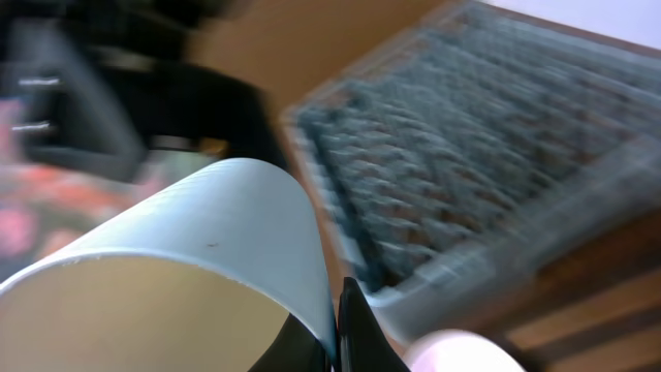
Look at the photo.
<question>From the camera, how far is pixel (386, 331) (cm)? Leave out the unit.</question>
<answer>37.6</answer>
<question>Guess how far pixel (660, 212) is from the lens. Answer in cm. Leave out the unit.</question>
<answer>35.5</answer>
<question>Measure the straight-line distance from pixel (385, 304) to pixel (386, 331). Answer in cm. Leave out the unit.</question>
<answer>5.9</answer>
